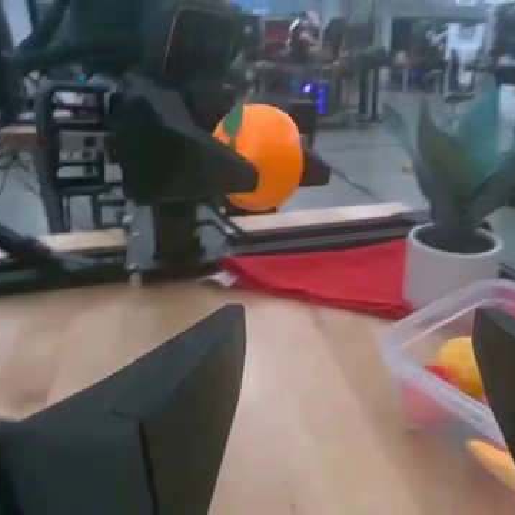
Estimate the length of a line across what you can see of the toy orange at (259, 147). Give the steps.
Physical size ≈ 5.5 cm
Opposite edges: (250, 105), (273, 208)
Size in pixels = √((273 − 250)² + (208 − 105)²) = 106 px
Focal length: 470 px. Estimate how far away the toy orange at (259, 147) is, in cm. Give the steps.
Distance from the camera = focal length × physical size / size in pixels = 470 × 5.5 / 106 = 24.4 cm
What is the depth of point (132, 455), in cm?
5.6
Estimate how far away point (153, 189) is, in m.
0.254
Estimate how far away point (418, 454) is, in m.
0.327
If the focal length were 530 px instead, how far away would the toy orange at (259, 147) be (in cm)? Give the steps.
Distance from the camera = focal length × physical size / size in pixels = 530 × 5.5 / 106 = 27.5 cm
